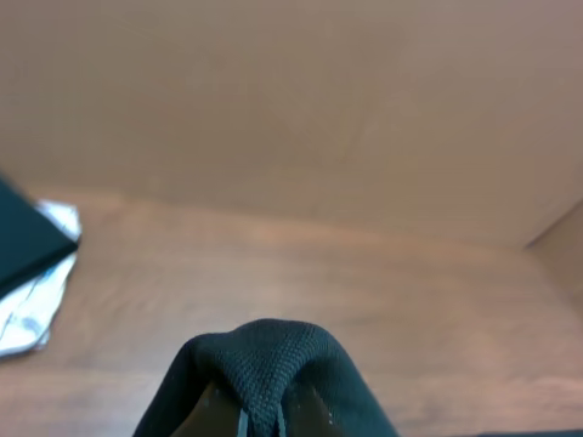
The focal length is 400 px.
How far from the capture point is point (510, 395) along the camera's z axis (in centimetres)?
79.8

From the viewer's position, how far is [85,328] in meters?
0.60

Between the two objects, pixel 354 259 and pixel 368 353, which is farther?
pixel 354 259

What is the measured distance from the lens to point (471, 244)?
1.09 meters

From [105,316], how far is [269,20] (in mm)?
526

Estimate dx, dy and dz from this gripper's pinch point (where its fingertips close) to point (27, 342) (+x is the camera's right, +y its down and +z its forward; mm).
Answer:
(-356, 137, 419)

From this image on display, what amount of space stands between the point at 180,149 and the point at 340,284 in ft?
1.40

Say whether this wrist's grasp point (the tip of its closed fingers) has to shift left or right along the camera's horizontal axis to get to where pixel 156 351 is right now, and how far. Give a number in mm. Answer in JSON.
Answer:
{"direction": "left", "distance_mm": 209}

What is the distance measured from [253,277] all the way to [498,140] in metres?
0.57

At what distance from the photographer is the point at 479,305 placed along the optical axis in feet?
3.08

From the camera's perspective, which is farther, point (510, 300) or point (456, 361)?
point (510, 300)

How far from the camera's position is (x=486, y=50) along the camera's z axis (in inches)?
26.01

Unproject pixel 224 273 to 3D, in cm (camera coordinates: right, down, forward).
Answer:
(-13.2, 10.7, 75.8)

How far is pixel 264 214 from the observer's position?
903mm

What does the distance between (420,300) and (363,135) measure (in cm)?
39.1

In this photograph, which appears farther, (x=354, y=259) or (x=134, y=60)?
(x=354, y=259)

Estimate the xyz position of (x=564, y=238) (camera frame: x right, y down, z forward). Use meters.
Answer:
(0.707, 0.052, 1.068)

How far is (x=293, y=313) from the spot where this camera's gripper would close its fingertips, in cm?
67.4

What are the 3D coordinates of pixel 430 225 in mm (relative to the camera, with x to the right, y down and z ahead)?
(349, 17, 1021)

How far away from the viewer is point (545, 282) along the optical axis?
3.580ft

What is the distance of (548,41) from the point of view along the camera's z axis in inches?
26.16

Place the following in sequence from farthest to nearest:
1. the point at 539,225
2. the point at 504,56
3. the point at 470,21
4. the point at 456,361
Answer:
the point at 539,225 > the point at 456,361 > the point at 504,56 > the point at 470,21

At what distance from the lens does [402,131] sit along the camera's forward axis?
772 millimetres

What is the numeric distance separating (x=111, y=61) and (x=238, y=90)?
20.0cm

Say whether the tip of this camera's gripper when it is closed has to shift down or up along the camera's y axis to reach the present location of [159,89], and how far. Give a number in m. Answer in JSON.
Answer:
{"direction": "up", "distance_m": 0.244}

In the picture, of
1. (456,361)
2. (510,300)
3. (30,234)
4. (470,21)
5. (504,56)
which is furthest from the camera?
(510,300)

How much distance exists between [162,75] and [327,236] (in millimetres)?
504
